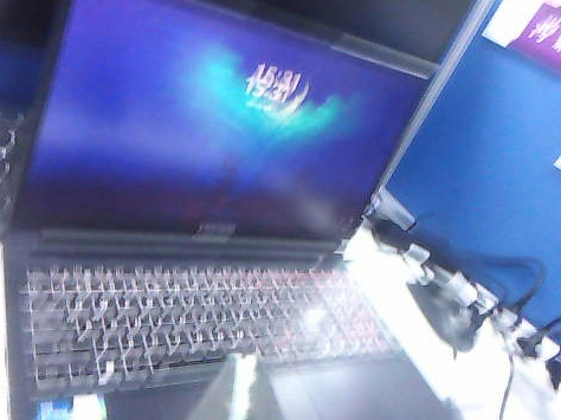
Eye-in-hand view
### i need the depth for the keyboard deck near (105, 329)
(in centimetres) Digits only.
39.4

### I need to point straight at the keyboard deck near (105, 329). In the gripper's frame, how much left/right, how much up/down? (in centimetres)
left by 13.2, down by 22.8

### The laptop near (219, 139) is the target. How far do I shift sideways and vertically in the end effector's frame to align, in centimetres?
left by 6.2, down by 14.3

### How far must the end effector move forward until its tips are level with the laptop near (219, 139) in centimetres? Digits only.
35.1

